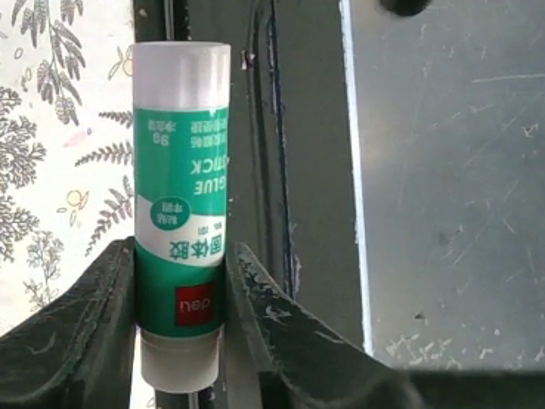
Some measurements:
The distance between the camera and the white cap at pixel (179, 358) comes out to 133 millimeters.
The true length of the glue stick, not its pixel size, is 73 millimeters.
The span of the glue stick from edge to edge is 18 millimeters.
